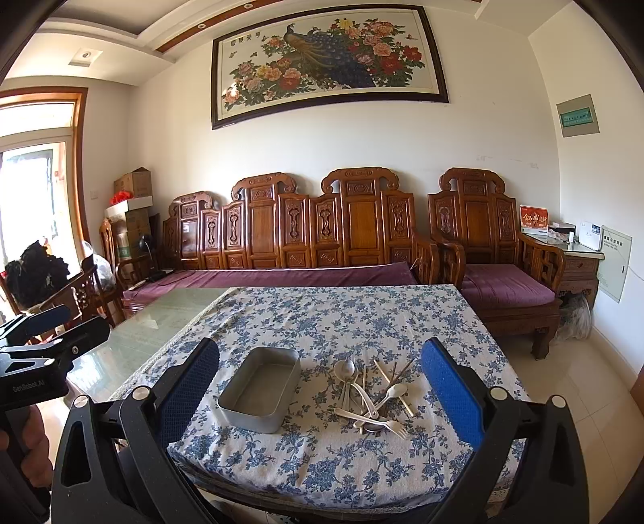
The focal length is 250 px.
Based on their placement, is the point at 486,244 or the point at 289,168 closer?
the point at 486,244

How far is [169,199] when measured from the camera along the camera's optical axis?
1.942 m

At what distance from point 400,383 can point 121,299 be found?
6.734 feet

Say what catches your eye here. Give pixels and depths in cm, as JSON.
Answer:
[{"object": "tin", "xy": [262, 389], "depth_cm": 50.1}, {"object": "sofa", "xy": [282, 278], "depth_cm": 150.8}, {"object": "utensils", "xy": [368, 400], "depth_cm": 42.5}]

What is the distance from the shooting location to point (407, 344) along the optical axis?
615mm

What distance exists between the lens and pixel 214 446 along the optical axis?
344 mm

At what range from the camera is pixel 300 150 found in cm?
162.2

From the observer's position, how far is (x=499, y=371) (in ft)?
1.437

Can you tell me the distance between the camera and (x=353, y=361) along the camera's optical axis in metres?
0.579

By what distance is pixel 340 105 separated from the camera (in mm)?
1462

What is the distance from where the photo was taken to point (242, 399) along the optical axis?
1.543ft

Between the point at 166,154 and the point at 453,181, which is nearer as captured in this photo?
the point at 453,181

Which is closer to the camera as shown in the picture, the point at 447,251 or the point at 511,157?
the point at 447,251

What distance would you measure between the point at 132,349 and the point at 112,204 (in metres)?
1.864

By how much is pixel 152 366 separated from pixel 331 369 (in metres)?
0.517

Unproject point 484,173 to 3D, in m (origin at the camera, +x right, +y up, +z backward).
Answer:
(1.146, 0.688, -1.358)

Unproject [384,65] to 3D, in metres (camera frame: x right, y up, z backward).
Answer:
(0.455, 1.477, -1.269)

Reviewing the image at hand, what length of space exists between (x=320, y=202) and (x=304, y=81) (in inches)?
37.56
